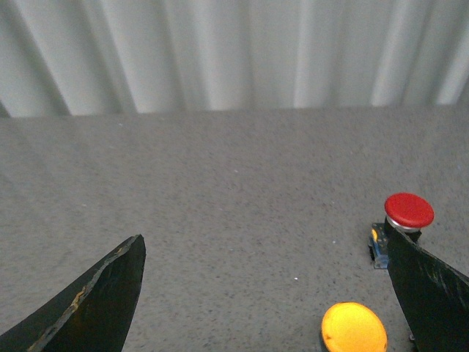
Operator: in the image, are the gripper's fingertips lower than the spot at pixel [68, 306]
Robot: no
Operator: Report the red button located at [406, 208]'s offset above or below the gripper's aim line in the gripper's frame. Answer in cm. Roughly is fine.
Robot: down by 8
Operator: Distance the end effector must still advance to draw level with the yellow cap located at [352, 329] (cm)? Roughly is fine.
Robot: 3
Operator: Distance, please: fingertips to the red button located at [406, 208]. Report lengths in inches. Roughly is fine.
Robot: 8
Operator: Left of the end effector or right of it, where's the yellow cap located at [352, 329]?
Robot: right
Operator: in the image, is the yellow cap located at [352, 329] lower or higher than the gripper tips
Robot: lower
